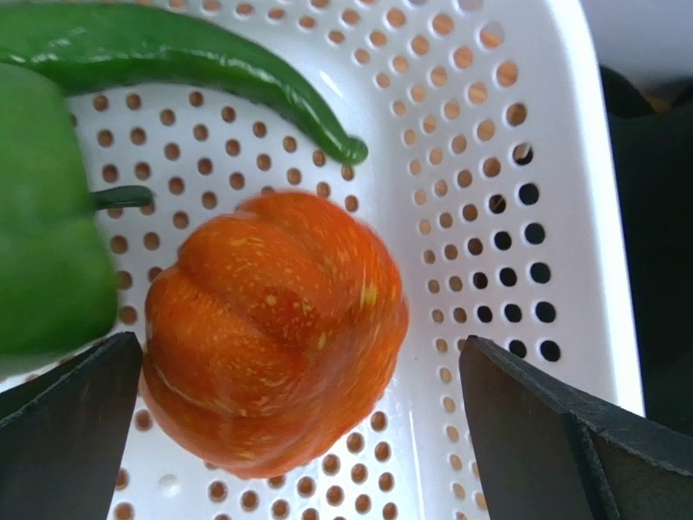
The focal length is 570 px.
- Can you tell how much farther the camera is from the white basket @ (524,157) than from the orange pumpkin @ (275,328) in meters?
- 0.034 m
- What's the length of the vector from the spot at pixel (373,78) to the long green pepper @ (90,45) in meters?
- 0.092 m
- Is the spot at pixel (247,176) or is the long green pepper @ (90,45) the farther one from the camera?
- The spot at pixel (247,176)
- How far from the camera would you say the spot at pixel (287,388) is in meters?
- 0.136 m
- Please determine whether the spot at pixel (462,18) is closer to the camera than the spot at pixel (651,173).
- Yes
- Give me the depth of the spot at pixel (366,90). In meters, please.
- 0.204 m
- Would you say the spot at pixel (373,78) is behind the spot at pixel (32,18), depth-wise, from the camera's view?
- Yes
